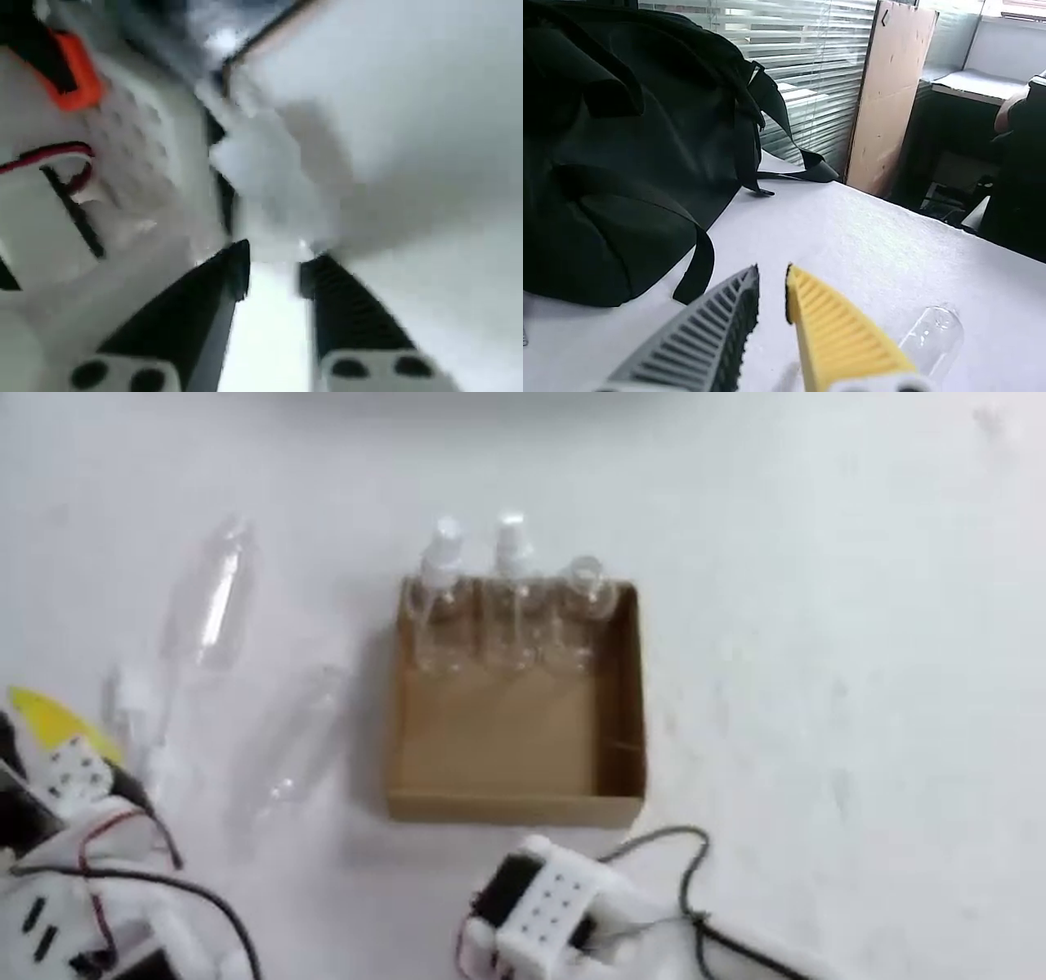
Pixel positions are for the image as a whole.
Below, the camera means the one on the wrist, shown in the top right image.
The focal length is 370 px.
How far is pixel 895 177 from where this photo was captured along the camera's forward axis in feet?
4.85

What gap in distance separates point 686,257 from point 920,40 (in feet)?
3.59

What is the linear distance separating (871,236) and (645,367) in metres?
0.38

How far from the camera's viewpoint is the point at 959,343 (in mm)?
317

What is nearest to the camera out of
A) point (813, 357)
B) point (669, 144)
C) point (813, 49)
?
point (813, 357)

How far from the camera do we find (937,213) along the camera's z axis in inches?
70.57

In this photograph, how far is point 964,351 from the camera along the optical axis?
0.31 metres

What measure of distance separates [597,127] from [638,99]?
56mm

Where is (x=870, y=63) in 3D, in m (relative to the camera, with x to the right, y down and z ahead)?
(0.213, -0.339, 0.938)

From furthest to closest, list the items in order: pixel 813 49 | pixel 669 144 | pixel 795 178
pixel 813 49, pixel 795 178, pixel 669 144

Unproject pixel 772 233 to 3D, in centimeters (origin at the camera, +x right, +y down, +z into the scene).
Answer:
(-1.5, 4.3, 42.5)

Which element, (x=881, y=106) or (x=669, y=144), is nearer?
(x=669, y=144)

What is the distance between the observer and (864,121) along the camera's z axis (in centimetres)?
104.0

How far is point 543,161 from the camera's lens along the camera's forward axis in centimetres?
27.8

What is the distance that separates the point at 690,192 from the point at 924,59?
3.689ft

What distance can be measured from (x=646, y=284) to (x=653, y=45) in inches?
10.18

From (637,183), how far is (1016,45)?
1.93 meters

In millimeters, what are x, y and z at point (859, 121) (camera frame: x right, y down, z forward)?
(200, -207, 1009)

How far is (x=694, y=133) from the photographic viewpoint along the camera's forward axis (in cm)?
44.5

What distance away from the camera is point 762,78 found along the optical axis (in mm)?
493

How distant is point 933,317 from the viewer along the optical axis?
0.33m

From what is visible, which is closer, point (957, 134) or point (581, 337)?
point (581, 337)

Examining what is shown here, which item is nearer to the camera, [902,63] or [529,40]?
[529,40]
